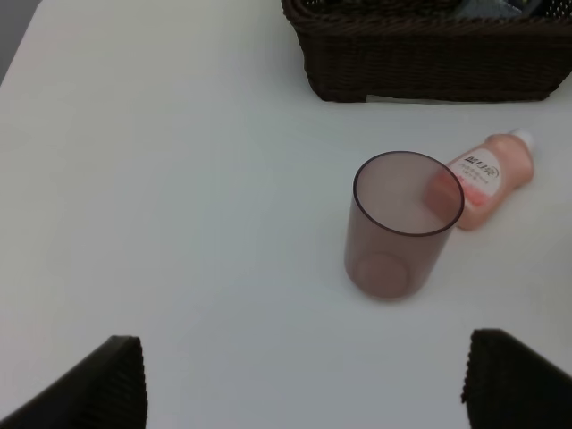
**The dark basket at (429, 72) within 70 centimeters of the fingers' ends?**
Yep

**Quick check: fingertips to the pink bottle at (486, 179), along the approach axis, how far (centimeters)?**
About 29.7 centimeters

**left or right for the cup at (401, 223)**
Right

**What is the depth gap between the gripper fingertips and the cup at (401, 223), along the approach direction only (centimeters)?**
About 24.9 centimeters

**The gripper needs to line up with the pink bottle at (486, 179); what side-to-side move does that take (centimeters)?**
Right 15.0 centimeters

